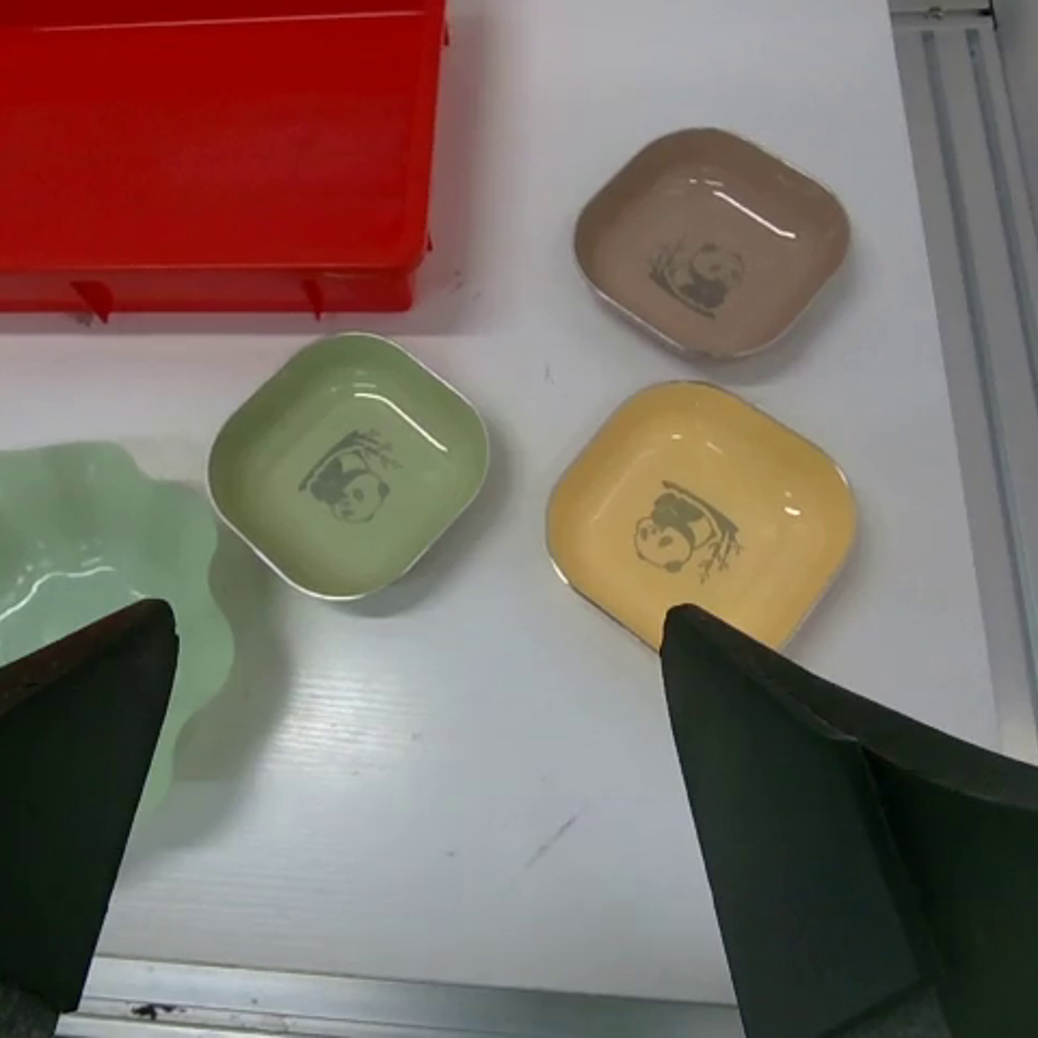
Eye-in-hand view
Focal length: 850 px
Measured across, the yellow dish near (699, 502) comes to 14.7 cm.
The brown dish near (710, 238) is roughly 14.1 cm across.
